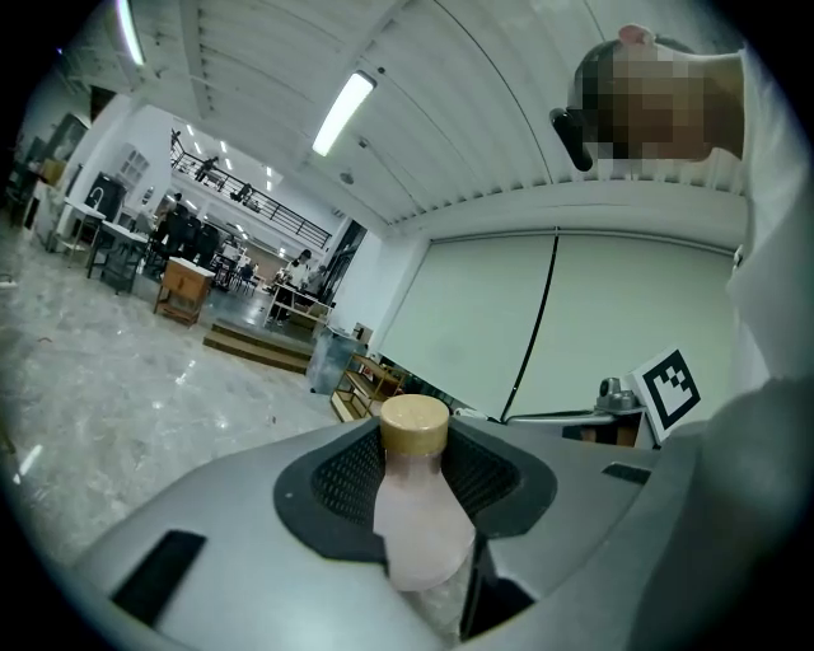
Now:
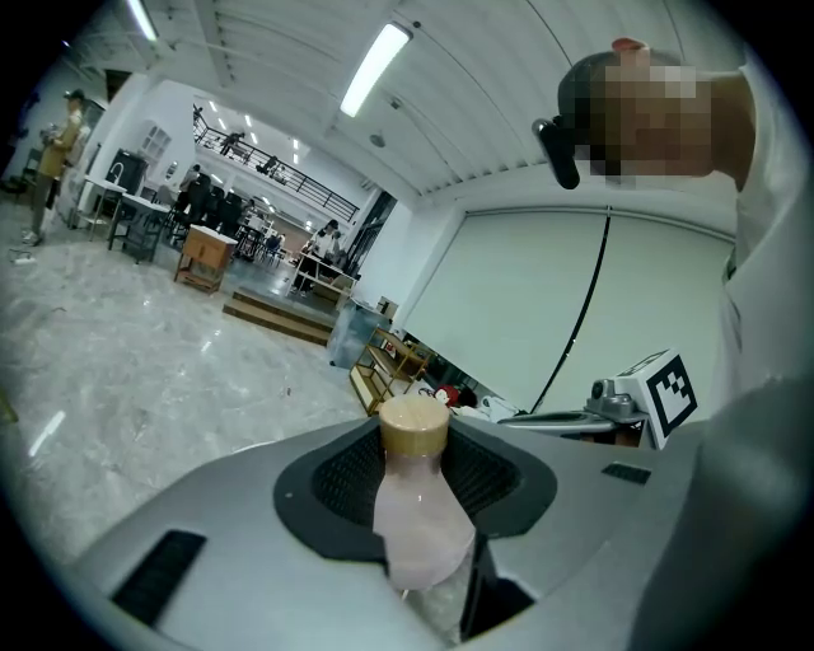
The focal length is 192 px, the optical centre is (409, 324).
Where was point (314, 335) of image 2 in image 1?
[293, 364]
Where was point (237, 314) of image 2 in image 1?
[217, 346]
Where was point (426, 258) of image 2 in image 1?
[396, 285]
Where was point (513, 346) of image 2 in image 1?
[478, 361]
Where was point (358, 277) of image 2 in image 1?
[332, 305]
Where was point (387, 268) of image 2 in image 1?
[360, 295]
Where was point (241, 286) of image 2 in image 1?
[218, 318]
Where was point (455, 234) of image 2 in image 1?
[422, 261]
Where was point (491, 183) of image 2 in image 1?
[451, 213]
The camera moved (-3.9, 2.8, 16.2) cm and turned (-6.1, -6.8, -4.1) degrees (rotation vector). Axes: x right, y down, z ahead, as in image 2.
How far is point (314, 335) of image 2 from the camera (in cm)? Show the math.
Same point in image 1: (293, 364)
Lens distortion: too large to triangulate
Depth by eye ≈ 244.4 cm
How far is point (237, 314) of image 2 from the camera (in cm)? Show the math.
Same point in image 1: (217, 346)
Lens distortion: too large to triangulate
Depth by eye ≈ 180.9 cm
